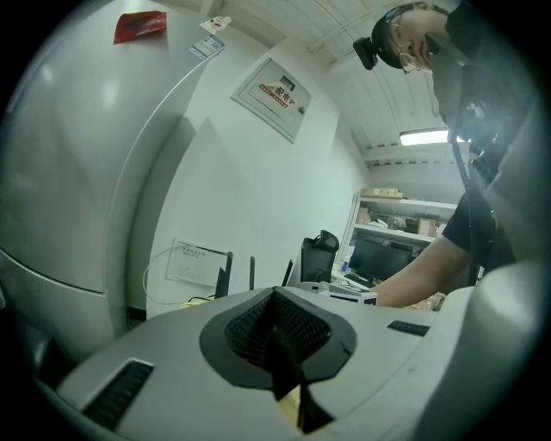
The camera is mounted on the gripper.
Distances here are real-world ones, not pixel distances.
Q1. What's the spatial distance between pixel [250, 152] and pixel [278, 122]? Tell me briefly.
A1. The distance separating pixel [250, 152] and pixel [278, 122] is roughly 29.9 centimetres.

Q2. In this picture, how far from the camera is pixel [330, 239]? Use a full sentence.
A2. The distance between the camera and pixel [330, 239] comes out to 112.7 centimetres.

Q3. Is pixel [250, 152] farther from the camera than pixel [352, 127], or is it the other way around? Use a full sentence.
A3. Looking at pixel [250, 152] and pixel [352, 127], the one further back is pixel [352, 127].

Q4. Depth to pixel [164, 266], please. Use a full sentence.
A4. In this image, the depth of pixel [164, 266] is roughly 48.9 centimetres.

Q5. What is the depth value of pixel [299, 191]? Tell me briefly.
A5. The depth of pixel [299, 191] is 88.5 centimetres.

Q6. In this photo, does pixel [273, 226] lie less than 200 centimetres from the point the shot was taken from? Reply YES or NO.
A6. YES

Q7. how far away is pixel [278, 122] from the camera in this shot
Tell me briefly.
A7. The distance from the camera to pixel [278, 122] is 71.1 centimetres.

